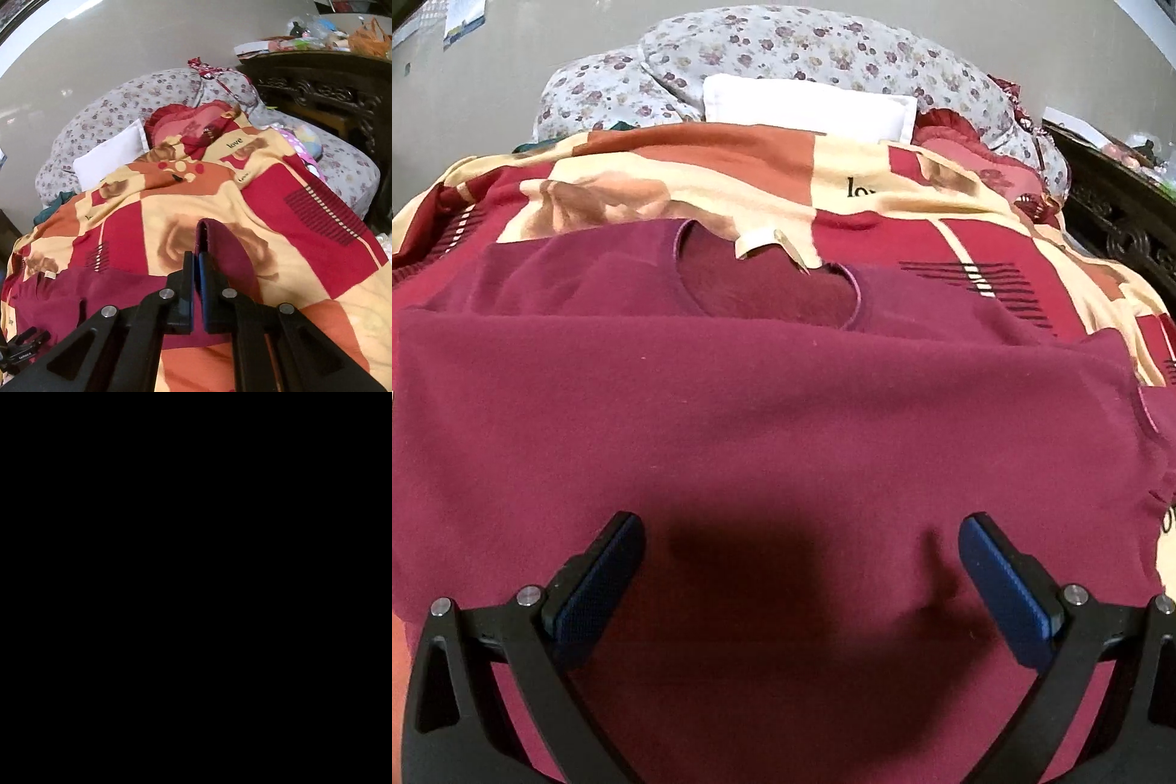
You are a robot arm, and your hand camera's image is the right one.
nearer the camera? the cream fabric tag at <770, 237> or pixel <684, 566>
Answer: Pixel <684, 566> sits closer.
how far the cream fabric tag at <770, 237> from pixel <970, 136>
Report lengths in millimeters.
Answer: Just about 783 mm.
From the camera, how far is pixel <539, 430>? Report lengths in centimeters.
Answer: That's 11.0 cm.
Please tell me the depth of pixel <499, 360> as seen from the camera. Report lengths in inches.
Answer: Pixel <499, 360> sits about 4.5 in away.
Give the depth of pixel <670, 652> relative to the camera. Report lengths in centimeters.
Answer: The depth is 8.6 cm.
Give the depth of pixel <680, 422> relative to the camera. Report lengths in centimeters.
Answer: 11.4 cm.
